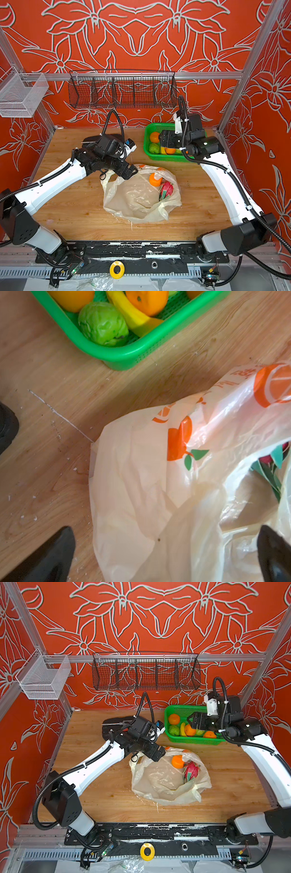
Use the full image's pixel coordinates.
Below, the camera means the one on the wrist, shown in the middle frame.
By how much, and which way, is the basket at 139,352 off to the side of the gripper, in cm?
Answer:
2.9 cm left, approximately.
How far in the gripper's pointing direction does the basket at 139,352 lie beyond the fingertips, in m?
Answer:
Roughly 0.188 m ahead of the tips.
